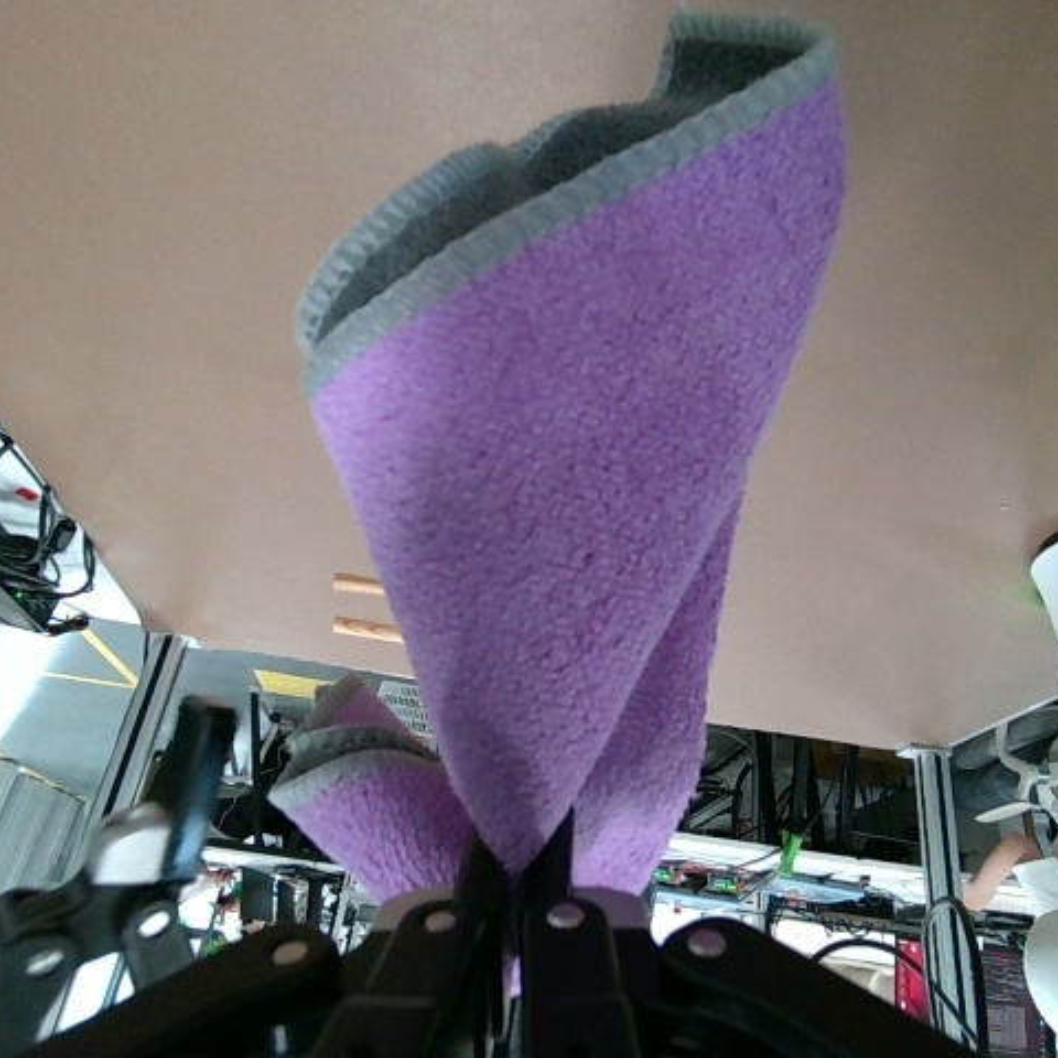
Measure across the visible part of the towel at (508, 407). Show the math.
True span ≈ 6.9 cm
Opposite edges: (308, 356), (746, 468)
Span in pixels = √((746 − 308)² + (468 − 356)²) = 452 px
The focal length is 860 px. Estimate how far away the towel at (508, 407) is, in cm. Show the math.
Depth = focal length × true span ÷ span in pixels = 860 × 6.9 ÷ 452 = 13.1 cm
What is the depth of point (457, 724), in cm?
13.4
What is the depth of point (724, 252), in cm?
12.4
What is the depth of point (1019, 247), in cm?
48.5
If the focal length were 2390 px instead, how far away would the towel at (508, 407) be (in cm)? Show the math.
Depth = focal length × true span ÷ span in pixels = 2390 × 6.9 ÷ 452 = 36.5 cm
